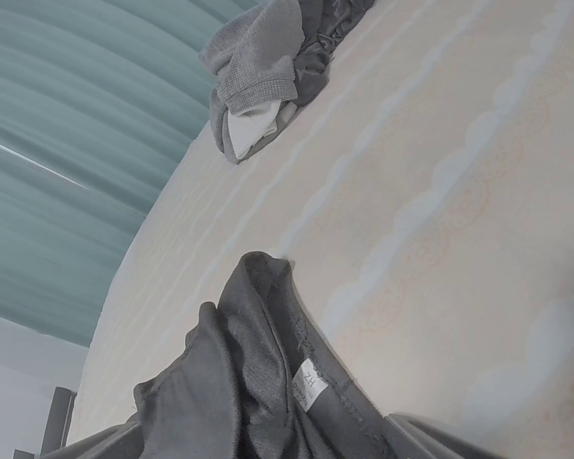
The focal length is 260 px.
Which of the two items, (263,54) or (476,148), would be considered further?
(263,54)

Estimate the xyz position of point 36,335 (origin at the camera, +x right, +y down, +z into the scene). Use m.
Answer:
(-2.305, 0.848, 1.644)

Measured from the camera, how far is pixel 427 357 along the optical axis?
0.084 meters

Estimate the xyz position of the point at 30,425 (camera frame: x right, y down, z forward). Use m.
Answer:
(-2.205, 1.548, 1.188)

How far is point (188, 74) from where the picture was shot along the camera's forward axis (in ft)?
4.298

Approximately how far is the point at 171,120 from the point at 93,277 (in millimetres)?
1296

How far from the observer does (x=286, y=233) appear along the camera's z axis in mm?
194

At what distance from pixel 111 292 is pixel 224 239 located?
1190 mm

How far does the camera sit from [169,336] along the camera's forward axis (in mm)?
263

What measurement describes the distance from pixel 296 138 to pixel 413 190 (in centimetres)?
16.6

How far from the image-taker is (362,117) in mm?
200

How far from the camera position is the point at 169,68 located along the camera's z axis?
1.263 metres

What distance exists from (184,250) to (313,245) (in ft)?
0.874

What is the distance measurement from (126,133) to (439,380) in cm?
169.8

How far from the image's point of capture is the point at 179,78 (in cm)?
130.5

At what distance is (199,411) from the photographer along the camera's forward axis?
0.129 meters

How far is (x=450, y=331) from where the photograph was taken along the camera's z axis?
0.083 meters

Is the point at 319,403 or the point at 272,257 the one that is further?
the point at 272,257

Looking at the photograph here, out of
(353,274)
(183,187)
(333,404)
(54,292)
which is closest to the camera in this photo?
(333,404)

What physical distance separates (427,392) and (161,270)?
0.451 metres

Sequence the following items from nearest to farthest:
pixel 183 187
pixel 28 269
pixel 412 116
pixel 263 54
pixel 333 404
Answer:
pixel 333 404, pixel 412 116, pixel 263 54, pixel 183 187, pixel 28 269

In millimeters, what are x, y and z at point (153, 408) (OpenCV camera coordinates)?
(-113, 147, 171)

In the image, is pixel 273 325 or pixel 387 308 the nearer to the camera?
pixel 387 308
